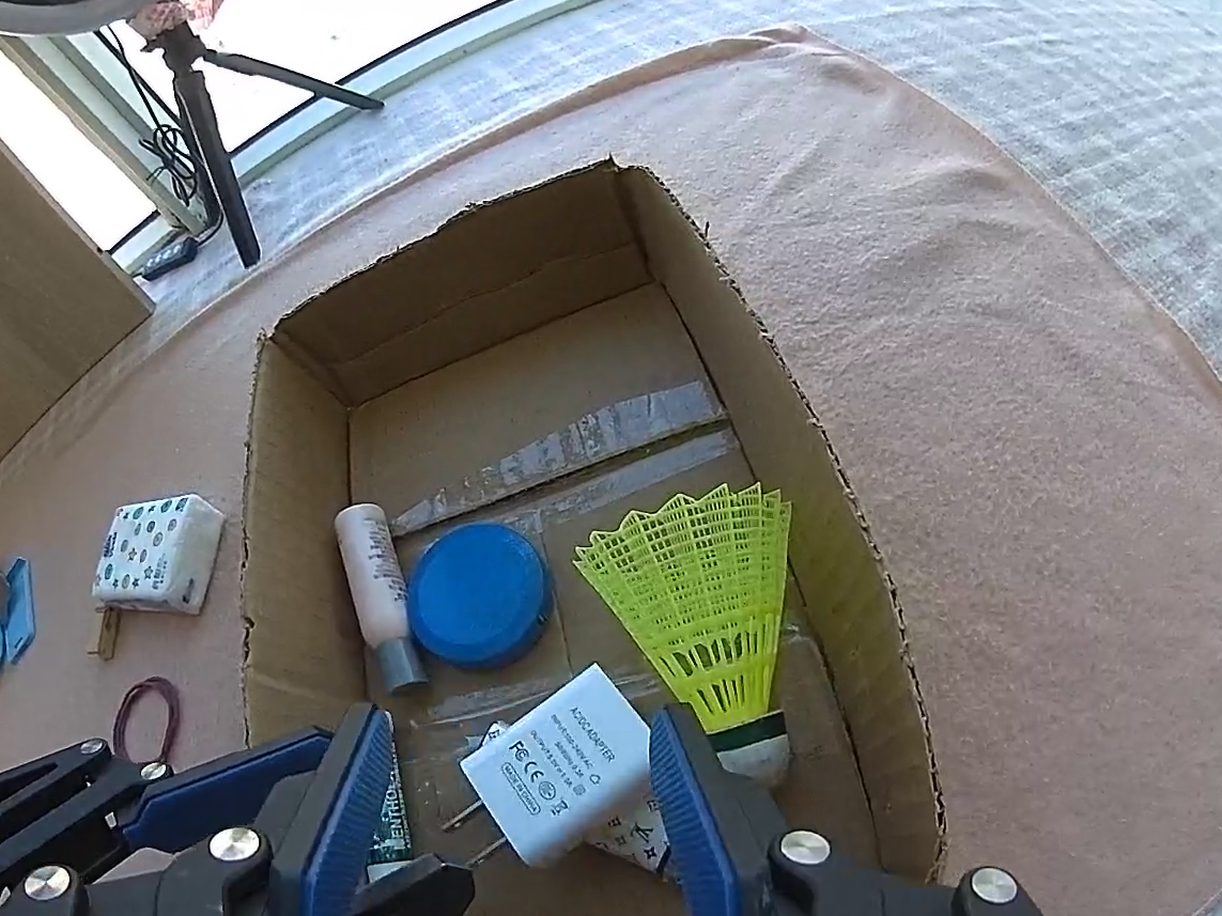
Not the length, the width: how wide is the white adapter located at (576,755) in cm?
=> 4.5
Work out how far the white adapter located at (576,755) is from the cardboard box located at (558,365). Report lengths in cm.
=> 15.8
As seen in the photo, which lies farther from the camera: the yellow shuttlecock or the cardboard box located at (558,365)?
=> cardboard box
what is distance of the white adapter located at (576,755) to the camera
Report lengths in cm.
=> 15.8
